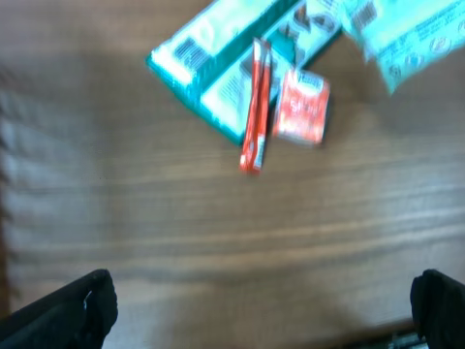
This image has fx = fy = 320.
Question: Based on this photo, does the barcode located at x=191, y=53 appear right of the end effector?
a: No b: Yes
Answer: a

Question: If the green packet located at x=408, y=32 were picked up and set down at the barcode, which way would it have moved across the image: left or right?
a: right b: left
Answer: b

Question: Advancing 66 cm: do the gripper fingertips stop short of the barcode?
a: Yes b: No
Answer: b

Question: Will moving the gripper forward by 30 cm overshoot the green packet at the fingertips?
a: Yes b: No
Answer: a

